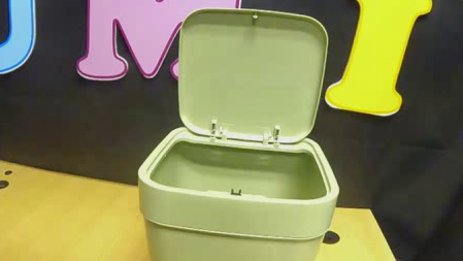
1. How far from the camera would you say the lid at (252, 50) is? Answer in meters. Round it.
0.42 meters
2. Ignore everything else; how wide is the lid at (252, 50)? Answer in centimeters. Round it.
19 centimeters
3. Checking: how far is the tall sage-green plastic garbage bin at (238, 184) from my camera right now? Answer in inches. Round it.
20 inches
